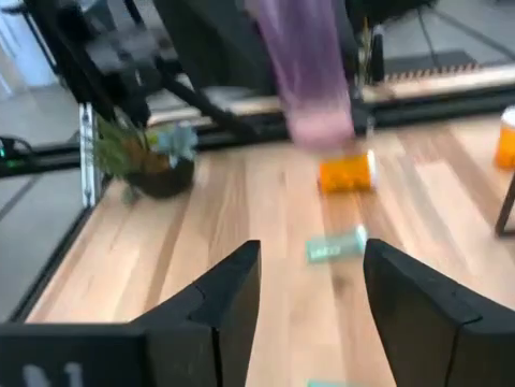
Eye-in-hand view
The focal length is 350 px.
Is there more horizontal room between the orange bottle at (347, 171) and the left edge of the photo than between it and the right edge?
a) no
b) yes
b)
If the orange bottle at (347, 171) gets towed away from the middle of the image, which side goes first, right or left?
a) right
b) left
a)
